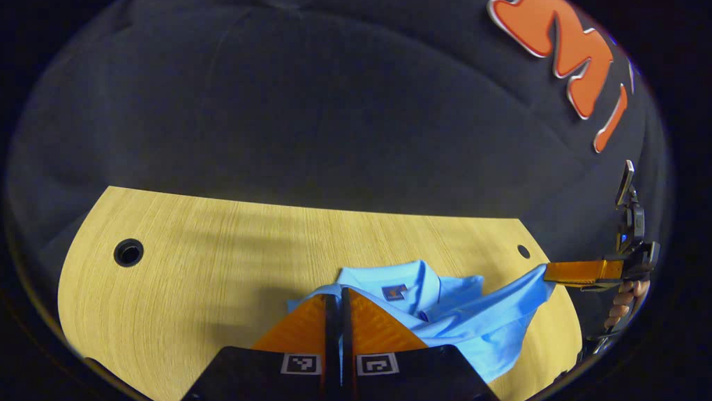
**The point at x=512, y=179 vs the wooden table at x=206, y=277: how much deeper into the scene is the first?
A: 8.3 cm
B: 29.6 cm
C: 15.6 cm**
C

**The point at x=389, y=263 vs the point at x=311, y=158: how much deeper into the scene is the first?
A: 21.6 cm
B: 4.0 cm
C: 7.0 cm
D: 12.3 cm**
C

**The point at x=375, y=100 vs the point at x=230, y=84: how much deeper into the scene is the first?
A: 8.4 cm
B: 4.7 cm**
B

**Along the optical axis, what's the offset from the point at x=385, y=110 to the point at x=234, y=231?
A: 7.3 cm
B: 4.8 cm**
A

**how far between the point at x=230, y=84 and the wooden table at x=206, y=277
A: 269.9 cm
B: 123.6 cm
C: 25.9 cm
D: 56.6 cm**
C

